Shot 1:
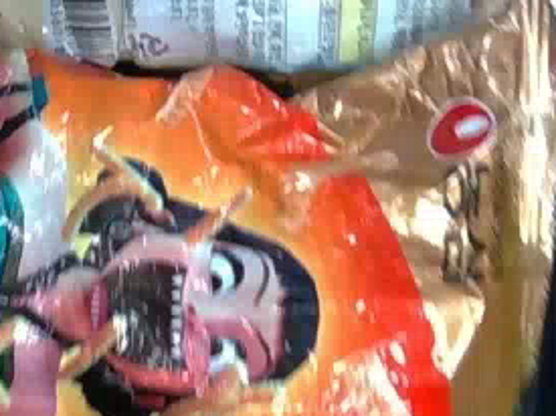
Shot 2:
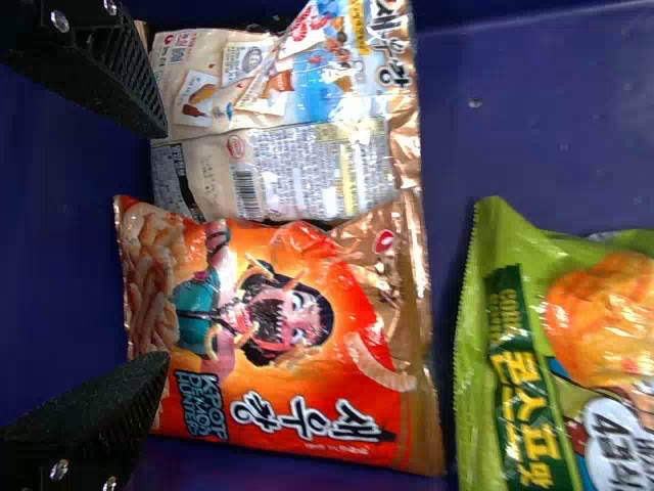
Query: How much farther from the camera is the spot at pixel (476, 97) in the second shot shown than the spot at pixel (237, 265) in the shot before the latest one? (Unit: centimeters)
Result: 9.7 centimetres
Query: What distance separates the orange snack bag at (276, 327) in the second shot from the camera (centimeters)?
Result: approximately 23.1 centimetres
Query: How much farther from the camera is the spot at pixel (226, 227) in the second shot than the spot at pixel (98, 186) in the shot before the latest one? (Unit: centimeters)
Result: 7.6 centimetres
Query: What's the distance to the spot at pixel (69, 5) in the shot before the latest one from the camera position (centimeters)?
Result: approximately 20.8 centimetres
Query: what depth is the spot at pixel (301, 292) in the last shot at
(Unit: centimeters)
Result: approximately 23.1 centimetres
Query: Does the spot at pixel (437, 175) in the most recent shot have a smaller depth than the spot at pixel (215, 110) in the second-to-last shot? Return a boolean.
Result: false
